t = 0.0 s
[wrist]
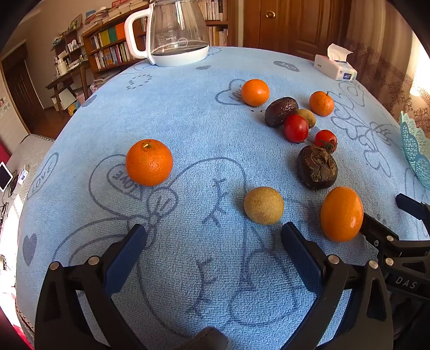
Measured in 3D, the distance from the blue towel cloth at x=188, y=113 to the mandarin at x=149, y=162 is 10.2 centimetres.
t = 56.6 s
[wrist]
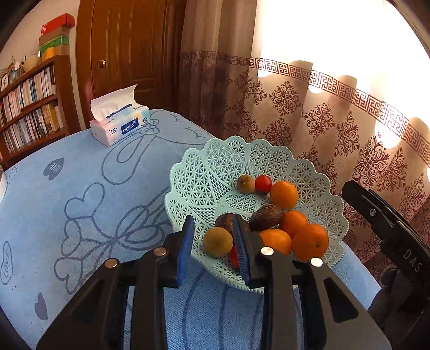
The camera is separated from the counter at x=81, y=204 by 18.2 centimetres.
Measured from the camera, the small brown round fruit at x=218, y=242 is 13.2 centimetres away.
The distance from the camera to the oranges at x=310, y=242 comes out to 12.6 centimetres.
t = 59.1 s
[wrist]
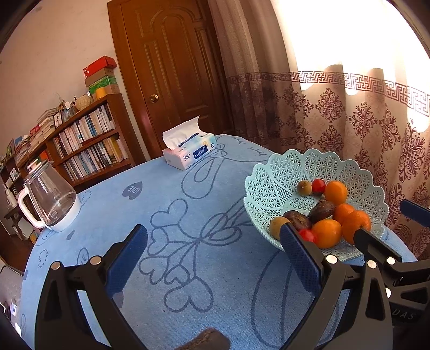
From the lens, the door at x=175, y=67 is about 106.6 centimetres away.
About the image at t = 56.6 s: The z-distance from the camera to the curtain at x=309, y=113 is 39.6 centimetres.
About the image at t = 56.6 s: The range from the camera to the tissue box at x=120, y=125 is 29.8 centimetres.
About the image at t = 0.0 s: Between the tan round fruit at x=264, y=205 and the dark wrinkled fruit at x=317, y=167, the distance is 6.3 centimetres.
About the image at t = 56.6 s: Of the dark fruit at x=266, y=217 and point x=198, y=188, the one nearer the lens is the dark fruit at x=266, y=217.
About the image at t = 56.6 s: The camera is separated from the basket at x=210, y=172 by 22.7 centimetres.
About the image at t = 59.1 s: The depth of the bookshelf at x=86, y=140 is 104.0 centimetres.
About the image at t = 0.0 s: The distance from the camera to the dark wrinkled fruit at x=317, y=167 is 11.8 centimetres.
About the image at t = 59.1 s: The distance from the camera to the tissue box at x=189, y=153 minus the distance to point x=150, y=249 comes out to 18.0 centimetres.
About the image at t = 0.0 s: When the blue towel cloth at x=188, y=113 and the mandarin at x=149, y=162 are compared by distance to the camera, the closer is the mandarin.
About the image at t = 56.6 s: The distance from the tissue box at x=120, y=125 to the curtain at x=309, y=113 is 49.2 centimetres.
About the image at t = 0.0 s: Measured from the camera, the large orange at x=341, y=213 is 8.6 centimetres away.
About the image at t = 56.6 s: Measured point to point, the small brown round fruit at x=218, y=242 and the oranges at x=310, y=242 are 8.7 centimetres apart.
